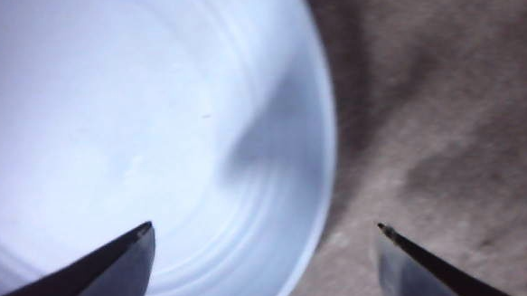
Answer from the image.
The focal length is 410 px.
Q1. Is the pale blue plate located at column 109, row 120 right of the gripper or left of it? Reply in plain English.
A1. Compared with the jaws, the pale blue plate located at column 109, row 120 is off to the left.

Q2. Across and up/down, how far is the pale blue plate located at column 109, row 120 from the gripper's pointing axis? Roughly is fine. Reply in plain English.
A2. The alignment correction needed for the pale blue plate located at column 109, row 120 in the end effector's frame is 6 centimeters left and 3 centimeters up.

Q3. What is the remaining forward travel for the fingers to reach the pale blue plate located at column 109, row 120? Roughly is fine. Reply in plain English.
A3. The axial distance from the jaws to the pale blue plate located at column 109, row 120 is 5 centimeters.

